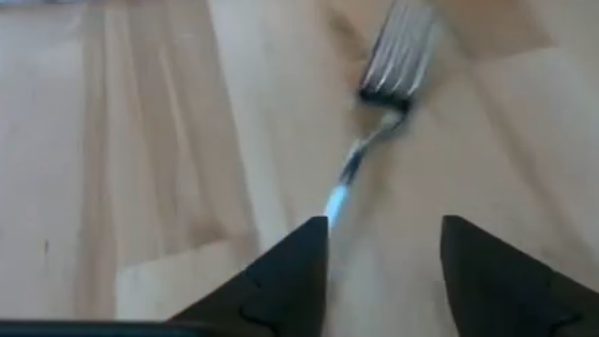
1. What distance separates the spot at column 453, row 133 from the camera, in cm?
14.8 centimeters.
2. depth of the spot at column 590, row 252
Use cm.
12.2 centimeters.
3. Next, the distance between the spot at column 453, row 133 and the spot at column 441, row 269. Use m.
0.050 meters.
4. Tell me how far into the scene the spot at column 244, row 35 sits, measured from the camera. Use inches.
7.2 inches.
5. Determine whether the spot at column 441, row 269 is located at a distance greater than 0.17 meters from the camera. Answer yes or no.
No.
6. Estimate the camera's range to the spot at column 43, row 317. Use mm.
133 millimeters.
